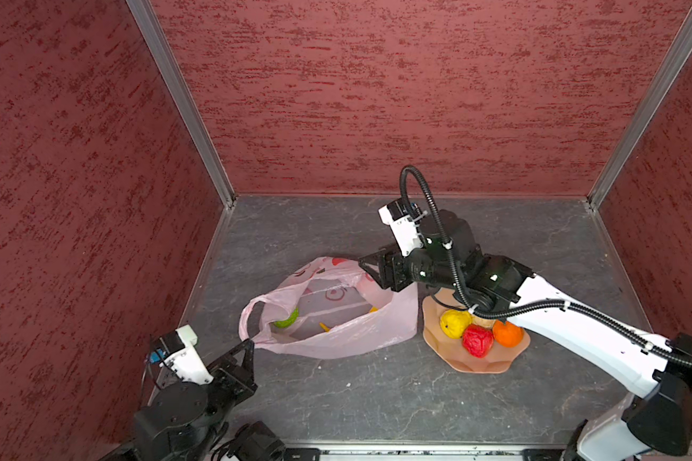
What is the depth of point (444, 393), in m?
0.856
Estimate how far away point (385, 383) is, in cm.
86.9
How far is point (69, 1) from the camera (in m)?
0.660
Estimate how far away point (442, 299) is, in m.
0.969
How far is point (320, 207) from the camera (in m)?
1.216
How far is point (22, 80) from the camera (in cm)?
57.8
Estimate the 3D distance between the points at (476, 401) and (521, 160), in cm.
69.9
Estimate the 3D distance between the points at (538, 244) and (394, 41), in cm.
68.2
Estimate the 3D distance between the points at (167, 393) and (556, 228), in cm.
106.0
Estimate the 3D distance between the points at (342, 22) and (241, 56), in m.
0.263
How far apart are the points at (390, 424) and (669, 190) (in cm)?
86.8
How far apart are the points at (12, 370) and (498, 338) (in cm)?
85.3
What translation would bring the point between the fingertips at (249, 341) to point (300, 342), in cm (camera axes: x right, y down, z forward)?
6.7, 2.3, 7.5
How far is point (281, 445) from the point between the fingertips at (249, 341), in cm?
19.9
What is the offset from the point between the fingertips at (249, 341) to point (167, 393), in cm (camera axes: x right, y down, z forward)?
-1.8, 0.4, -19.9
